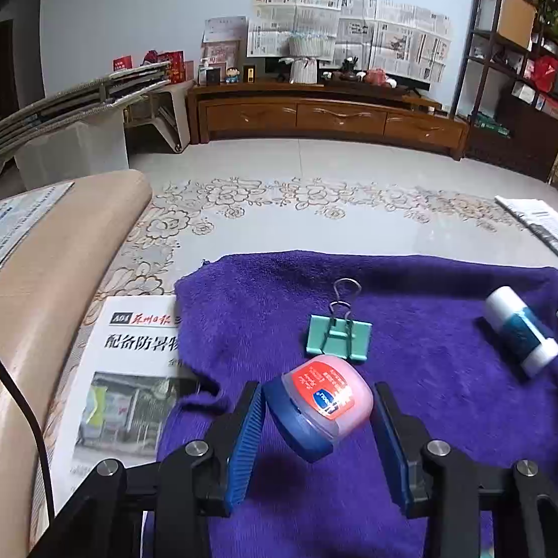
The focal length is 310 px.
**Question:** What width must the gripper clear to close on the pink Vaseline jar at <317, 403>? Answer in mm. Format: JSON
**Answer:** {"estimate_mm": 37}

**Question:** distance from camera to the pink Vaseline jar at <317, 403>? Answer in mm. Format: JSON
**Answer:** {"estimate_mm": 108}

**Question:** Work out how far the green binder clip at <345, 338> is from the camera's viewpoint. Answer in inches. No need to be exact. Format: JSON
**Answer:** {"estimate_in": 8}

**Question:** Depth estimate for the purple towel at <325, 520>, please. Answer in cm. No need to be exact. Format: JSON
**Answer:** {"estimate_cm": 14}

